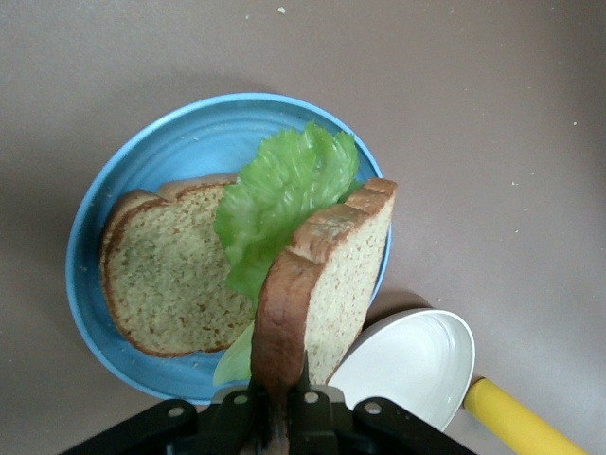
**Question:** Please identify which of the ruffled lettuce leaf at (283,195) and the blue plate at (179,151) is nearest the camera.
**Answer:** ruffled lettuce leaf

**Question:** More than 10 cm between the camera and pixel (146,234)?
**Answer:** Yes

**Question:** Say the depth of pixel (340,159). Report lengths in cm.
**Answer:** 16.9

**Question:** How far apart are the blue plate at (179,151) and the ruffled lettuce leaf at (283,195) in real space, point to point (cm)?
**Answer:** 7.5

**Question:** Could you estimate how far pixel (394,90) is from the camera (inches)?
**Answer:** 10.1

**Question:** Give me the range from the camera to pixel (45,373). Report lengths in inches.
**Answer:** 8.3

